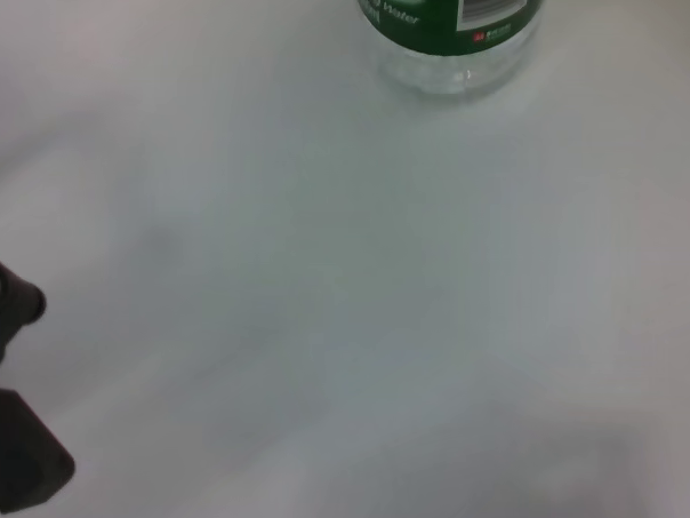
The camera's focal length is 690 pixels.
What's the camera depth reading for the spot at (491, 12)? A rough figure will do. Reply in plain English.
From the viewpoint of this photo, the spot at (491, 12) is 19 centimetres away.

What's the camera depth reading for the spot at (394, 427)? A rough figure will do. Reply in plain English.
From the viewpoint of this photo, the spot at (394, 427) is 20 centimetres away.

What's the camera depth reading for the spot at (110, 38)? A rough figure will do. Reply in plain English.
From the viewpoint of this photo, the spot at (110, 38) is 25 centimetres away.

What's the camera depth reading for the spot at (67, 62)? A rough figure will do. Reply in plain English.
From the viewpoint of this photo, the spot at (67, 62) is 25 centimetres away.

